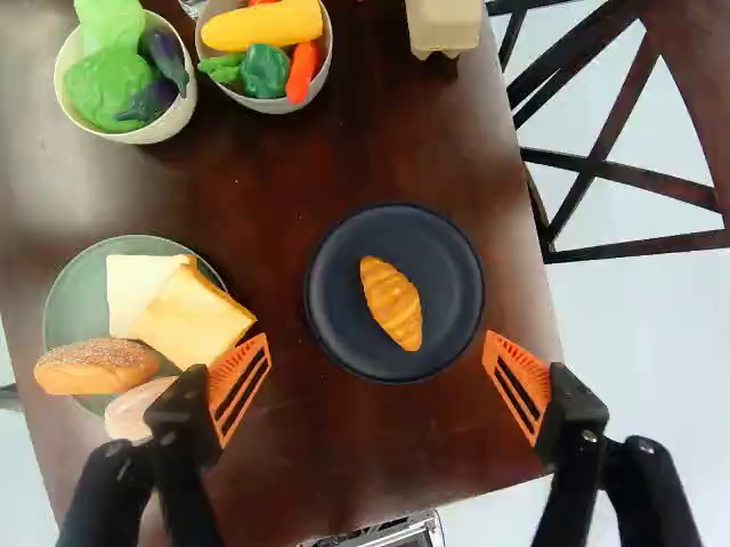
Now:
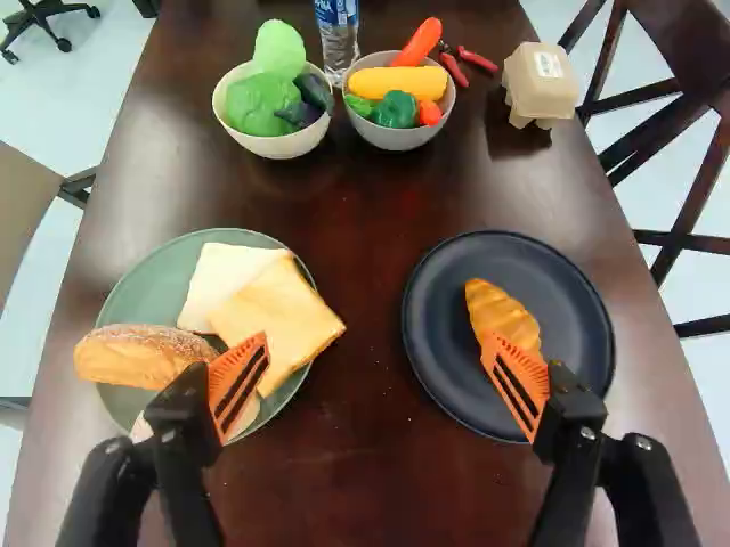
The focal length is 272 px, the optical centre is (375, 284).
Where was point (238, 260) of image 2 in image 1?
[143, 271]
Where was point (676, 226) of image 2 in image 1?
[595, 150]
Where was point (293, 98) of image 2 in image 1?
[138, 83]
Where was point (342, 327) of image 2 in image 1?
[253, 319]
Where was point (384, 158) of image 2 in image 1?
[272, 123]
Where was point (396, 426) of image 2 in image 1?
[312, 382]
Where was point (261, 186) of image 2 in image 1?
[145, 177]
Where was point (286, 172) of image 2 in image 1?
[167, 156]
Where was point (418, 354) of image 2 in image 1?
[322, 329]
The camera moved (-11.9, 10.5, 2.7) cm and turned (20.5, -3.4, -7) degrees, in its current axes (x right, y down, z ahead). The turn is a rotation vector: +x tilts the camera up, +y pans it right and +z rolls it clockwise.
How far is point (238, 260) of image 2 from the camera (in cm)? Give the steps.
Match in image 1: (143, 271)
Lens distortion: small
Corrected for the turn = (143, 271) rotated by (-20.5, 3.4, 7) degrees = (161, 342)
Disparity in y = 342 - 260 = 82 px
Pixels from centre = 342 - 284 = 58 px
Depth = (focal length · move down - pixels from centre · move ahead) / disparity = (272 · 10.5 - 58 · 2.7) / 82 = (2856 - 156.6) / 82 = 2699.4 / 82 = 32.9 cm
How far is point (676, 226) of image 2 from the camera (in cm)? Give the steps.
Match in image 1: (595, 150)
Lens distortion: too large to triangulate
Depth ≈ 50.4 cm
